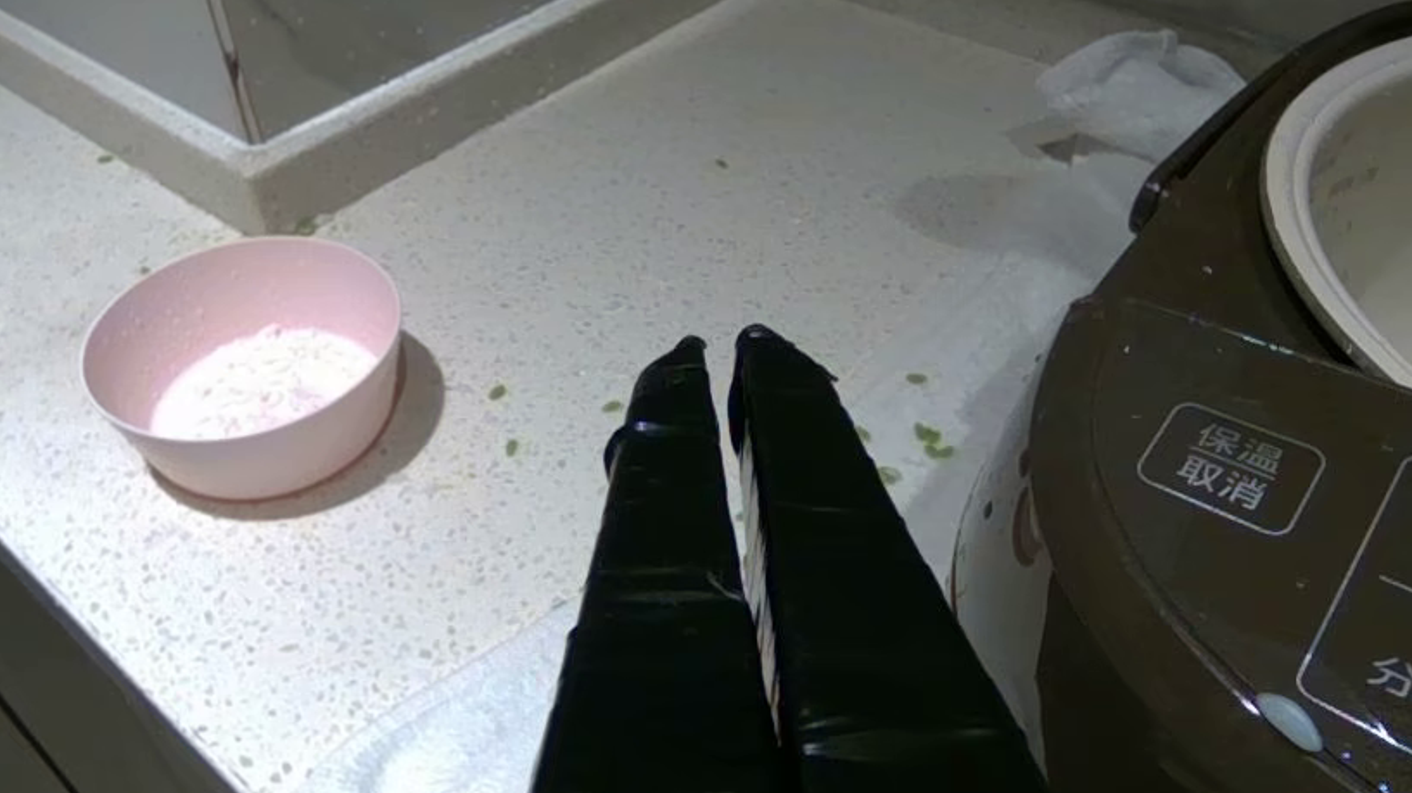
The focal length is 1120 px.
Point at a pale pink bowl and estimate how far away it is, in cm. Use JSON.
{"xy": [289, 282], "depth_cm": 47.5}
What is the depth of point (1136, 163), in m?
0.545
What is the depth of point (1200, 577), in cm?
15.2
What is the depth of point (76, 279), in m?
0.527
